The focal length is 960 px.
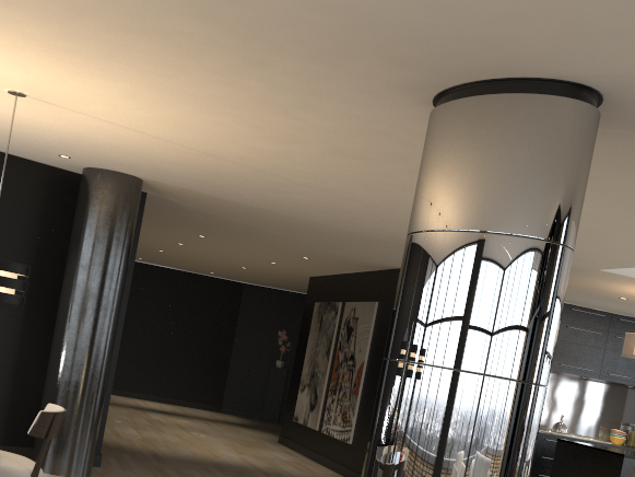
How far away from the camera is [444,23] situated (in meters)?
3.81

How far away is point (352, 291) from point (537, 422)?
9.51m

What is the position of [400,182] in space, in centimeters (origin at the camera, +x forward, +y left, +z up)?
(689, -57, 38)

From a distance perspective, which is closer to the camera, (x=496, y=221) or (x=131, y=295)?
(x=496, y=221)

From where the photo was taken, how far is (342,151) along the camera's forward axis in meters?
6.24

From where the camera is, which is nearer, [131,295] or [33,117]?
[33,117]

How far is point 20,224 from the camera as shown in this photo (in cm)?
864

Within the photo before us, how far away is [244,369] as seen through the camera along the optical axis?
64.8 feet

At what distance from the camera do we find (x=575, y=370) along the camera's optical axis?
42.0 ft

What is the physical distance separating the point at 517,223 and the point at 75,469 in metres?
5.46

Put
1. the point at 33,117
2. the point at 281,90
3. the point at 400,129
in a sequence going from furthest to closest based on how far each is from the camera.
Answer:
1. the point at 33,117
2. the point at 400,129
3. the point at 281,90

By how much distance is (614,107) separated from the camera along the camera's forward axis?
448 centimetres

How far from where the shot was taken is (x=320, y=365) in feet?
46.4

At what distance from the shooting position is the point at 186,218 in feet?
36.0

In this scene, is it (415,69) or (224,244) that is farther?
(224,244)

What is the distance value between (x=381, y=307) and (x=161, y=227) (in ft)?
9.84

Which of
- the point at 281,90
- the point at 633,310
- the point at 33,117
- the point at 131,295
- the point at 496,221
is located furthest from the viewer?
the point at 131,295

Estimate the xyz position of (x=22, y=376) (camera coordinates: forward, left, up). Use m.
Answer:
(8.64, 2.72, -1.26)

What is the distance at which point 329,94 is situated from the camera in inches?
197

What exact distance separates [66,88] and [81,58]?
74 centimetres

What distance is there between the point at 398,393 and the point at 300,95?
168 centimetres

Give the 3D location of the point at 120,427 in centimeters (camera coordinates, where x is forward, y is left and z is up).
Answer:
(1317, 275, -262)

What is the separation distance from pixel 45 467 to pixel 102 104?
370 centimetres
